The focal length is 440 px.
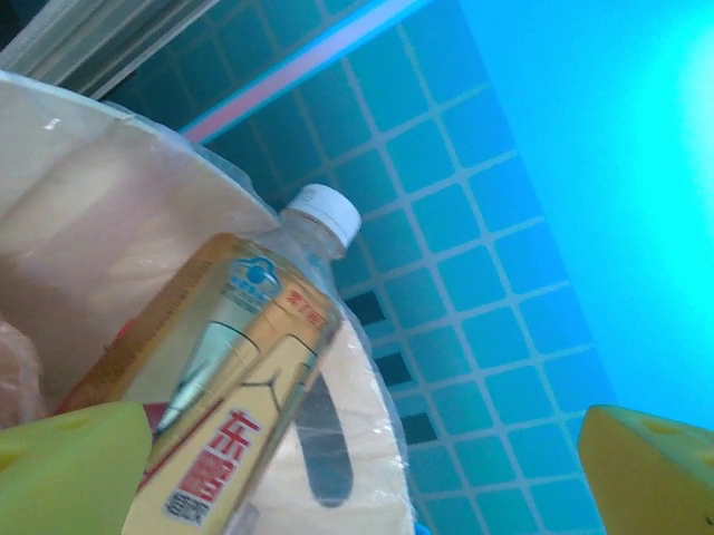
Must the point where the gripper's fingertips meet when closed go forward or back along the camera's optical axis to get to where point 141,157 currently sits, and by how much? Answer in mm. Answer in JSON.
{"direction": "forward", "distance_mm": 58}

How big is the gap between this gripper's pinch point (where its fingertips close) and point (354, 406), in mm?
133

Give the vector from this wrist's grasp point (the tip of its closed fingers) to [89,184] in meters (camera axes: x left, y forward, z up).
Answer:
(0.097, 0.061, 0.064)

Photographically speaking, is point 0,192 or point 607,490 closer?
point 607,490

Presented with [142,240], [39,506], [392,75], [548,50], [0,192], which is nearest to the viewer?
[39,506]

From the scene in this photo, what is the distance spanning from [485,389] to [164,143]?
216 mm

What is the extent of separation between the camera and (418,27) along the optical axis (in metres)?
0.23

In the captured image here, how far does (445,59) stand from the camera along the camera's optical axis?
228mm

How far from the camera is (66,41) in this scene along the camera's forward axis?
265 mm

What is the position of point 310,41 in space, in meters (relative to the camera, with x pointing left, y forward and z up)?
(0.027, 0.248, 0.130)

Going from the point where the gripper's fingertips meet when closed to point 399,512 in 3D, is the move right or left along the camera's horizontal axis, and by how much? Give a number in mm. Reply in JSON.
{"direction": "right", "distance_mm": 19}

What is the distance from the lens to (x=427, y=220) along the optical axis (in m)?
0.25

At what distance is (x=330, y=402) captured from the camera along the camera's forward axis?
8.80 inches

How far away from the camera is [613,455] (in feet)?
0.27

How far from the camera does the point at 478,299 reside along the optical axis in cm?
25.0

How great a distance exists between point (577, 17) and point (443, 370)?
0.20m

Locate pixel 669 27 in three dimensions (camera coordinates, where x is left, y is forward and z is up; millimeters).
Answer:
(-142, 195, 108)

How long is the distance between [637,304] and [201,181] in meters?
0.22

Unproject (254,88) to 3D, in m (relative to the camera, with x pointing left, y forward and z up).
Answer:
(0.063, 0.266, 0.110)

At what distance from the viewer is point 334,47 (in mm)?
244

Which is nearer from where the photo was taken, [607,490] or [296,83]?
[607,490]

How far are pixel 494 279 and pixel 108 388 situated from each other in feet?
0.63

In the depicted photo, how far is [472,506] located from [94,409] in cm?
26.6

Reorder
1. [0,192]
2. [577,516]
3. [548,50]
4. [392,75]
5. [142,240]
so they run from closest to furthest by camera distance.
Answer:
[0,192]
[142,240]
[548,50]
[392,75]
[577,516]

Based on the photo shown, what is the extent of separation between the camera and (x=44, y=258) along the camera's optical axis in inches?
7.01

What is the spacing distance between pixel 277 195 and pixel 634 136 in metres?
0.20

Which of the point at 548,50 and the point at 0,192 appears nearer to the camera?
the point at 0,192
